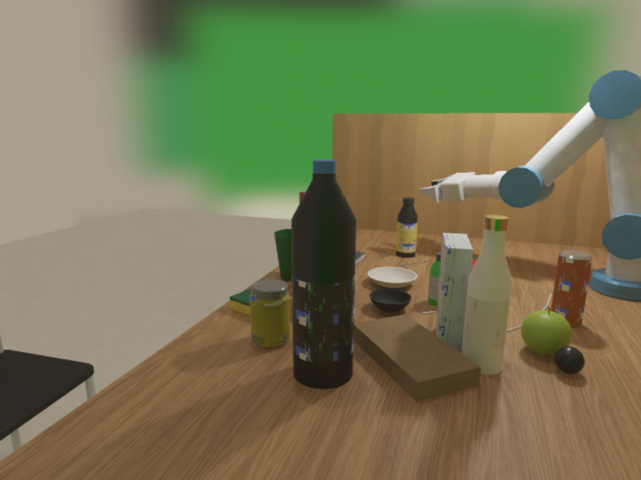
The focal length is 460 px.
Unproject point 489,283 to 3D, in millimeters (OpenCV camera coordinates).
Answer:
(237, 61, 639)

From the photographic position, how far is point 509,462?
500mm

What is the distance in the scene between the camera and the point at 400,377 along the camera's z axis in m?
0.638

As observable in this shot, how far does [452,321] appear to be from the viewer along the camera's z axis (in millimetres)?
713

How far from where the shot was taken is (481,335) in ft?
2.163

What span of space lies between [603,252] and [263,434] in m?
1.177

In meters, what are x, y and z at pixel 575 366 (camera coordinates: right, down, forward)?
(0.367, 0.182, 0.656)

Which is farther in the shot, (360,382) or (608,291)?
(608,291)

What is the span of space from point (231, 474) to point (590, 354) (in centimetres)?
58.5

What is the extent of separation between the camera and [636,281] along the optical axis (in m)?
0.962

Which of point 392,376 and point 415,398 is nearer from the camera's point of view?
point 415,398

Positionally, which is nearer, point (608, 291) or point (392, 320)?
point (392, 320)

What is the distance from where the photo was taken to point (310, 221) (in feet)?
1.902

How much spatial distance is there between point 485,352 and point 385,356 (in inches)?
5.74

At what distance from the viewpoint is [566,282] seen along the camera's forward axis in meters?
0.808

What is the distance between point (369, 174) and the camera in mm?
1522

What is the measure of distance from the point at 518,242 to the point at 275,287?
0.956 m
